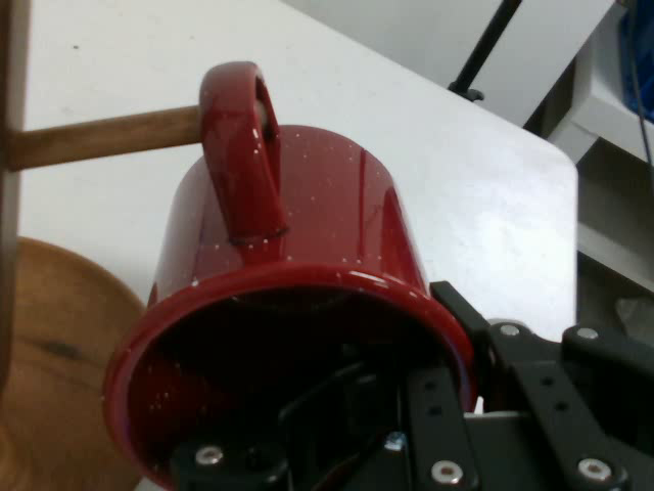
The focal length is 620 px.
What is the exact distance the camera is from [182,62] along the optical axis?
1.435 feet

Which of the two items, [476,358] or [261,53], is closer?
[476,358]

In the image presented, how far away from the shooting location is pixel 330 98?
18.75 inches

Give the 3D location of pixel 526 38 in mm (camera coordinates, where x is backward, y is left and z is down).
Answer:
(-880, -281, -291)

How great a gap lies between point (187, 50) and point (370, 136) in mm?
146

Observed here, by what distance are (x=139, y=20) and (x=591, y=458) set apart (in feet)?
1.447

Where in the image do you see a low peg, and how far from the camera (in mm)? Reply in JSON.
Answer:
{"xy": [102, 138], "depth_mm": 150}

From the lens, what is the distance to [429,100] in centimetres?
53.0

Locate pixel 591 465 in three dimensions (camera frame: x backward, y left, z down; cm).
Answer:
(-9.5, -4.0, 3.4)

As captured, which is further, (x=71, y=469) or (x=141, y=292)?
(x=141, y=292)

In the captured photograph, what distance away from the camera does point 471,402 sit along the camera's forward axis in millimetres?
153

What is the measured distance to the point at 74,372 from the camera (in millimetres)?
255

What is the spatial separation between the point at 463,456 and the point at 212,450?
1.75 inches

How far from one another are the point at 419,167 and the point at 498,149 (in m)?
0.096

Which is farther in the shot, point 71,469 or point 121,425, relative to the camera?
point 71,469

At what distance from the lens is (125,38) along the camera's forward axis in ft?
1.416

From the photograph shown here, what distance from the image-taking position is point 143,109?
1.283 feet

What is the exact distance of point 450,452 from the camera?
0.099m
